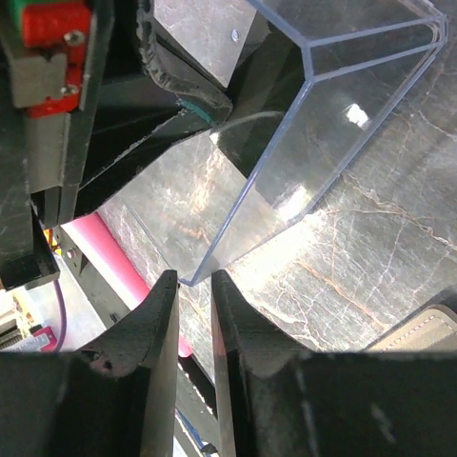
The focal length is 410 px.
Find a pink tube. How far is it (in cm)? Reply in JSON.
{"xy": [88, 230], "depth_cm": 35.5}
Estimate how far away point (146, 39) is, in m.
0.075
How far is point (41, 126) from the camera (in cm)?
6.4
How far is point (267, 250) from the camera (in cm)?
20.3
